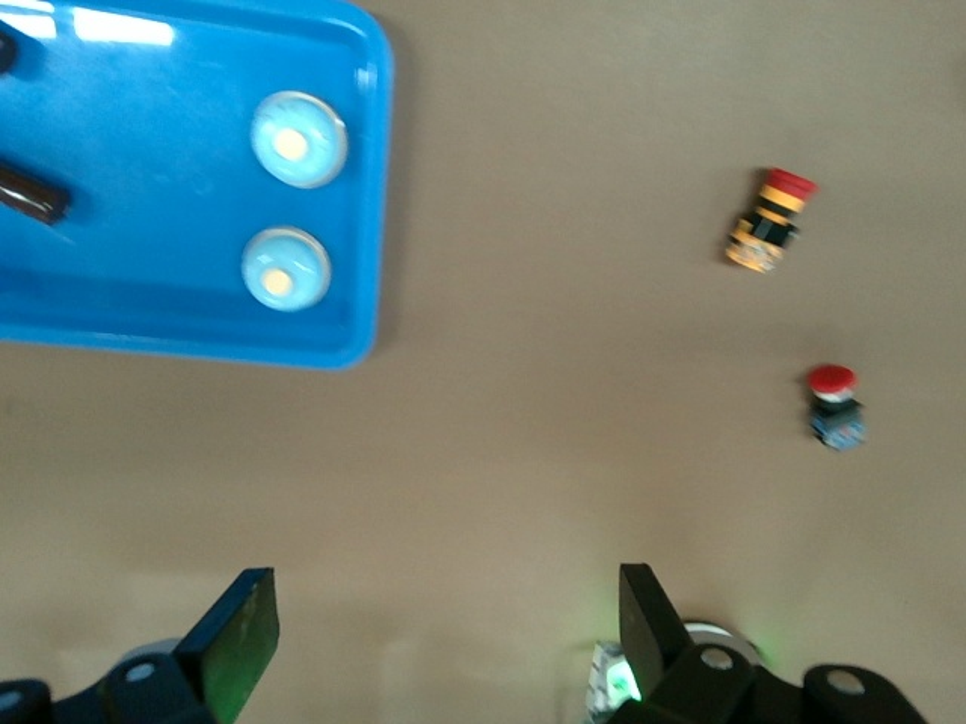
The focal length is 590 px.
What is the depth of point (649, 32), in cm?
42.0
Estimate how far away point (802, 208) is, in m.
0.482
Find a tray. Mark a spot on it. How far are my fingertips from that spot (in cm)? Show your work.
Where the fingertips would meet: at (447, 576), depth ≈ 16.4 cm
Tray: at (132, 98), depth ≈ 41.3 cm
Ahead = object depth − fingertip depth = 41.3 − 16.4 = 24.9 cm
Right of the fingertips ≈ -24.3 cm
Down from the fingertips ≈ -25.0 cm
Total distance = √(ahead² + right² + down²) = √(24.9² + (-24.3)² + (-25.0)²) = 42.8 cm
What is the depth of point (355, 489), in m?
0.568
